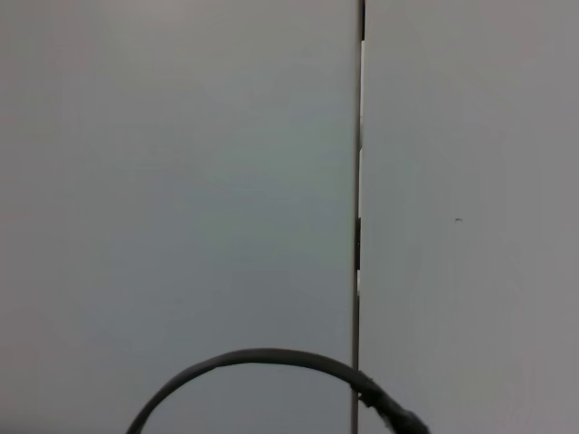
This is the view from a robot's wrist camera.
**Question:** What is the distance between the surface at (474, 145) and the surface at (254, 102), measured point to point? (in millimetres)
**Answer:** 182 mm

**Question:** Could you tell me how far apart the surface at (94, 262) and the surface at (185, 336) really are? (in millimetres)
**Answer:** 106 mm

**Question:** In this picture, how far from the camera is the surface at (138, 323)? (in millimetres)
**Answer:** 480 mm

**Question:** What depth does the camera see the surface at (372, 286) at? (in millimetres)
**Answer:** 441 mm

